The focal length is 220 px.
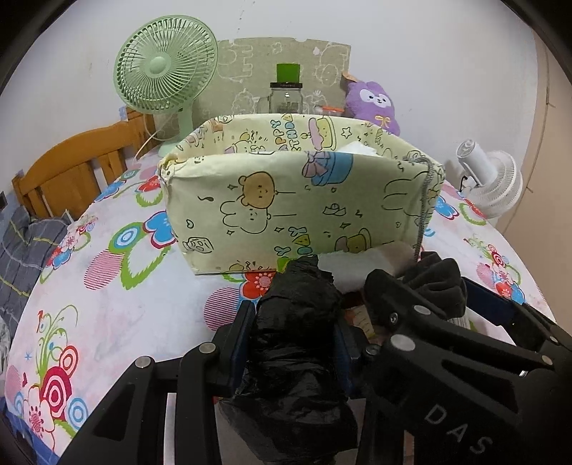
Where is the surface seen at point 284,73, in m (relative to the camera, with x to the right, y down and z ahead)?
(-0.009, -0.374, 0.356)

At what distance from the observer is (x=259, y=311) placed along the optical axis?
10.2 centimetres

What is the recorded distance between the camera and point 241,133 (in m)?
0.22

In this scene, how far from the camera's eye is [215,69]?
0.29 m

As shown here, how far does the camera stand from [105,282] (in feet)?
0.52

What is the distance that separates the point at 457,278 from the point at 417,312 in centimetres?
6.8

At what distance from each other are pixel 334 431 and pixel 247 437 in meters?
0.04

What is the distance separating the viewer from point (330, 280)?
10.4 centimetres

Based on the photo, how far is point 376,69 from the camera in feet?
1.43

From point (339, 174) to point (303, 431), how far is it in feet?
0.42

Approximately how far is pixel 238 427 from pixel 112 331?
0.423 feet

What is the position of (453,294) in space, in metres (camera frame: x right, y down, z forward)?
(0.096, 0.026, 0.099)

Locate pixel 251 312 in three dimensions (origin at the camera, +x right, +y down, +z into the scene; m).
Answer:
(-0.018, 0.030, 0.104)

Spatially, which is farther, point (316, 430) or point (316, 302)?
point (316, 302)

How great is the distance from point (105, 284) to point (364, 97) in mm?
620

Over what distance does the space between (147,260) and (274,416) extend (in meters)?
0.18

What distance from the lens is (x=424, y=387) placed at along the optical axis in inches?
1.64

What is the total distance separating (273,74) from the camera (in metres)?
0.45

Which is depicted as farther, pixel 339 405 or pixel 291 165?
pixel 291 165

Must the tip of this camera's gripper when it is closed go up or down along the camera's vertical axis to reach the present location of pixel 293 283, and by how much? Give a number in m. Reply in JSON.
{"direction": "up", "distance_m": 0.019}

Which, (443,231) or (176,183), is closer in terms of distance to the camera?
(176,183)

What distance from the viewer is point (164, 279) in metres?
0.17

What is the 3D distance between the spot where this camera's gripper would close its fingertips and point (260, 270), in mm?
49

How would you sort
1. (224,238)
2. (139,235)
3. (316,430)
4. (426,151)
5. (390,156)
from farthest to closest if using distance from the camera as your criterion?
(426,151) → (139,235) → (390,156) → (224,238) → (316,430)

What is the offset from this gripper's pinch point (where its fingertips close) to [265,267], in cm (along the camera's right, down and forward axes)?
(-1.8, -2.2, 3.6)

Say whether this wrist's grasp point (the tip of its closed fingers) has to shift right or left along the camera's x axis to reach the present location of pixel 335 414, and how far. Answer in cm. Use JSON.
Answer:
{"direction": "right", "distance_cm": 1.9}

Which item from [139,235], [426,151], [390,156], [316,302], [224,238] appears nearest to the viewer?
[316,302]
